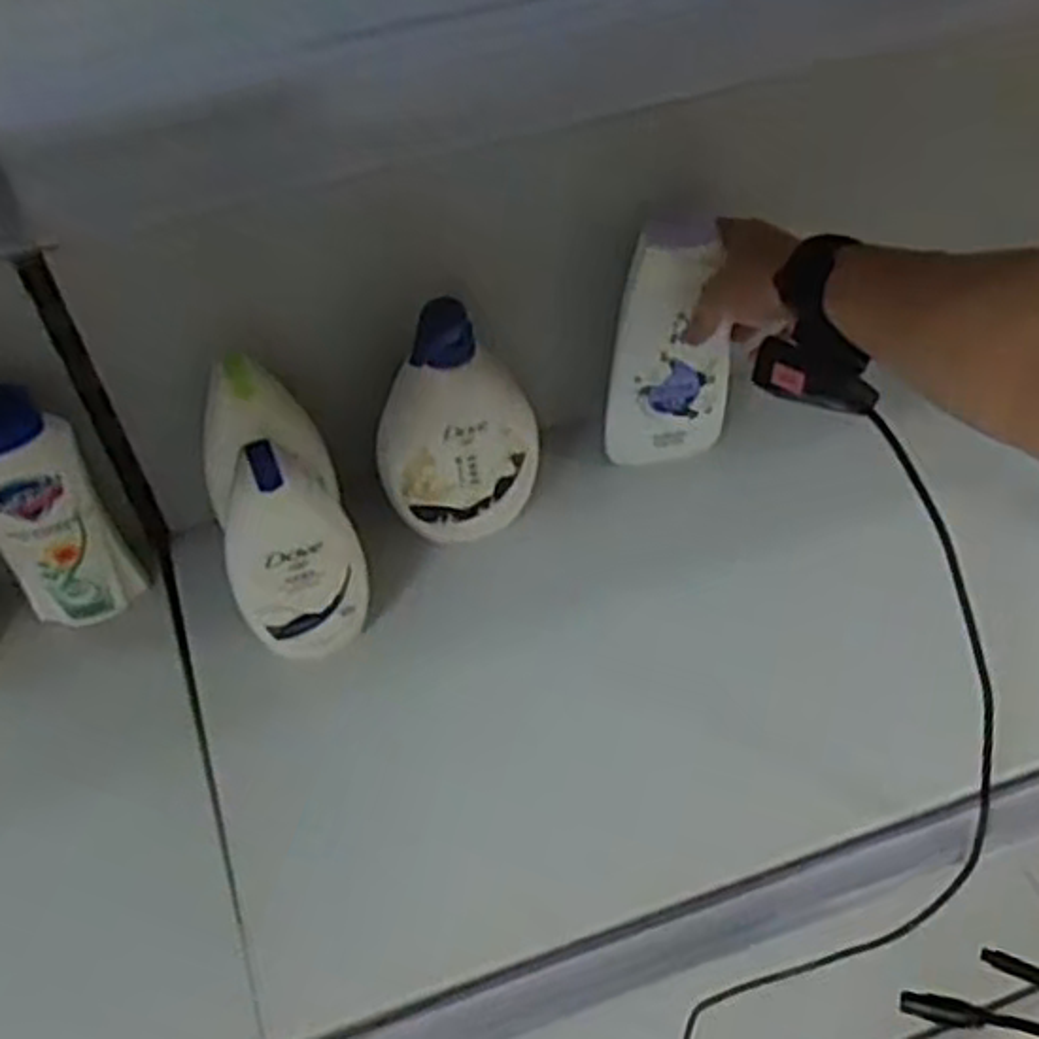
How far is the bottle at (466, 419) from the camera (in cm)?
75.9
